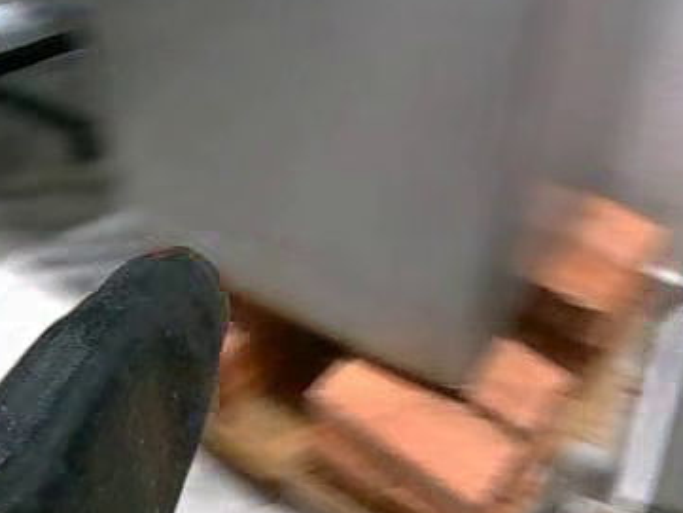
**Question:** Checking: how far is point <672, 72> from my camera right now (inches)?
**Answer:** approx. 33.9 inches

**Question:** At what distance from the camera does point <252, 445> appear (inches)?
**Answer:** approx. 36.1 inches

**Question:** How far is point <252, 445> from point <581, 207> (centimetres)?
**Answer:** approx. 48.9 centimetres

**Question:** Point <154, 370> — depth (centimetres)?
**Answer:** approx. 7.9 centimetres

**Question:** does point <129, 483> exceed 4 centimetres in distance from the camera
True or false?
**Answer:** true

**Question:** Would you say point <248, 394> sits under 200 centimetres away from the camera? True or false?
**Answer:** true

